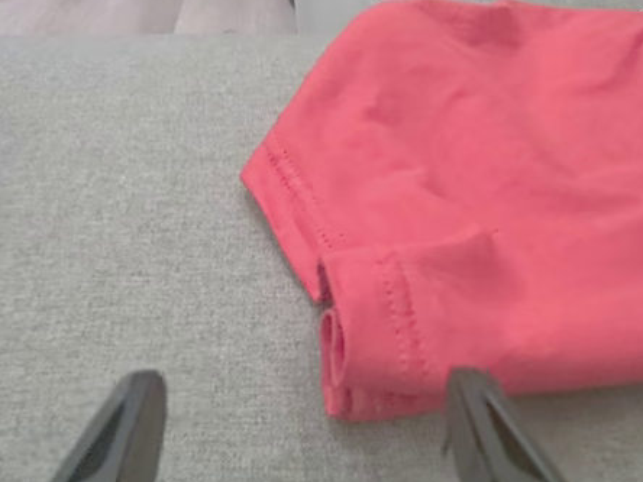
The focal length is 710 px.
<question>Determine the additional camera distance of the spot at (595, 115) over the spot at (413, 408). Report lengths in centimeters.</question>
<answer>about 13.2 centimeters</answer>
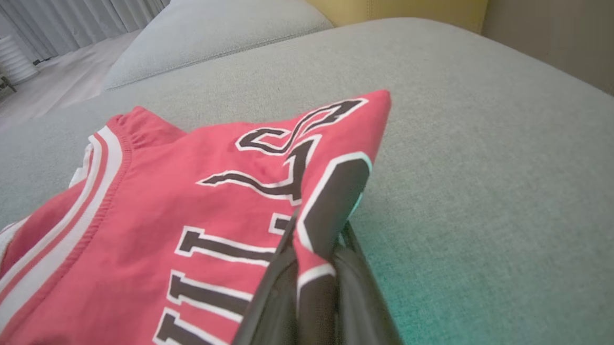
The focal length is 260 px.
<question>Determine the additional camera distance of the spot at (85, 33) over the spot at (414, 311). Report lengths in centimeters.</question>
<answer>about 286.9 centimeters</answer>
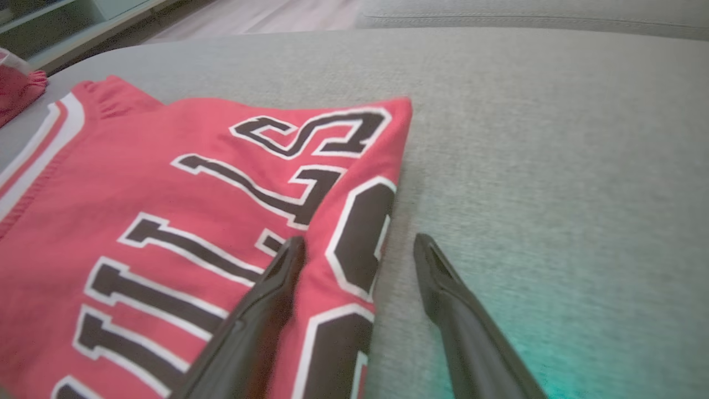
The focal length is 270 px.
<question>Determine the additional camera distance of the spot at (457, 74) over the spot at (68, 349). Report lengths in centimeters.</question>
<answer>about 9.9 centimeters</answer>
